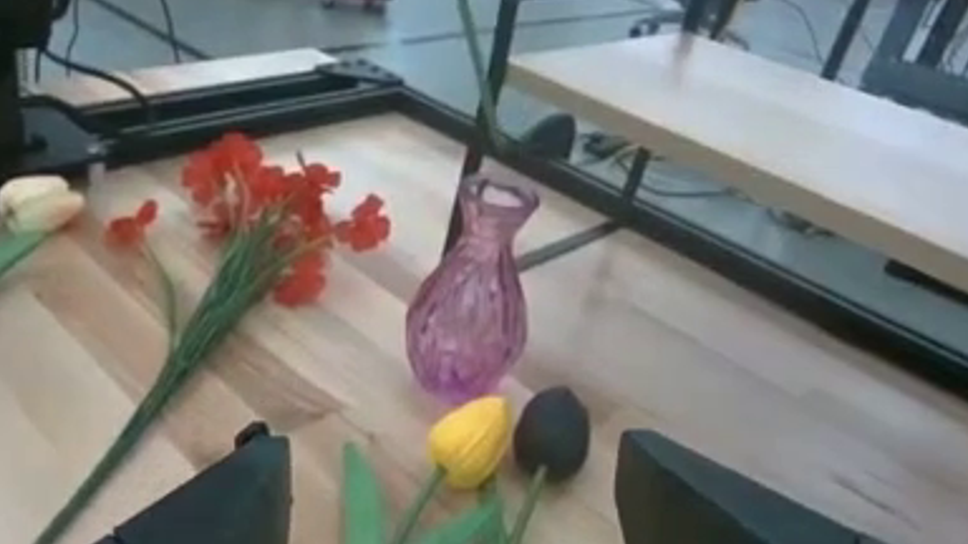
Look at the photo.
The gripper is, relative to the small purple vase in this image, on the left.
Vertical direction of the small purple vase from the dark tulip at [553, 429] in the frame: up
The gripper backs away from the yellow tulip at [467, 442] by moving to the left.
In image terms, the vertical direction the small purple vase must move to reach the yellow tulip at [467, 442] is down.
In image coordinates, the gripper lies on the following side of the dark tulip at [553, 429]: left.
